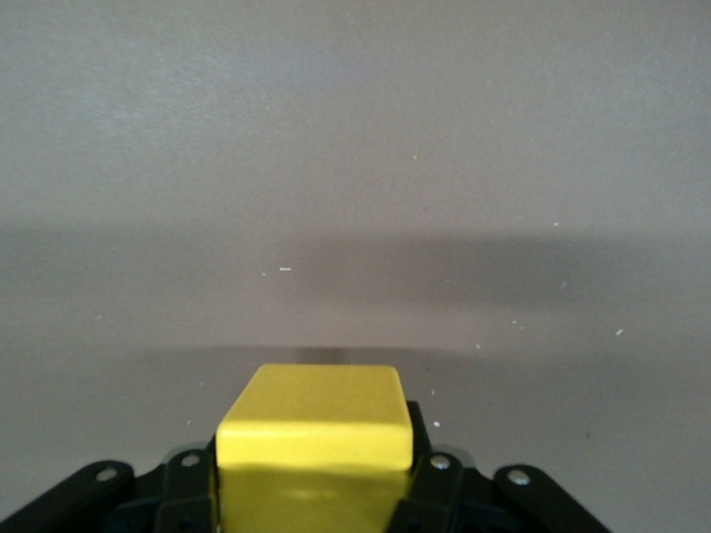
| range to the block | 112mm |
